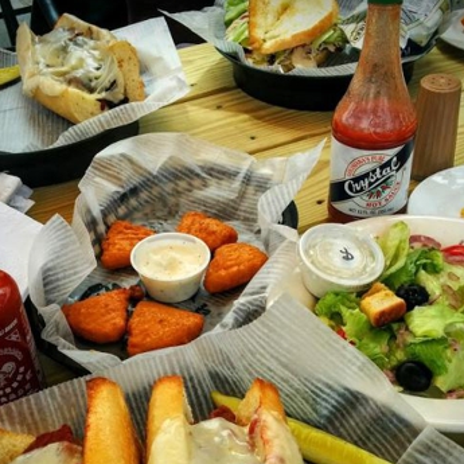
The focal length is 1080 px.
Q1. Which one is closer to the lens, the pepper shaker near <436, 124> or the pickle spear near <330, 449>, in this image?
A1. pickle spear

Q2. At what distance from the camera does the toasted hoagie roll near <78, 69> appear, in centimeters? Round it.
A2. 107

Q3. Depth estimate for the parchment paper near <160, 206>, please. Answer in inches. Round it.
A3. 37

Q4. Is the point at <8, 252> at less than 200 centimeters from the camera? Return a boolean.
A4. true

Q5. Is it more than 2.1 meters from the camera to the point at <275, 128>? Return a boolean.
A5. false

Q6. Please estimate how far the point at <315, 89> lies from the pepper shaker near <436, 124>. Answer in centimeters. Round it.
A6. 17

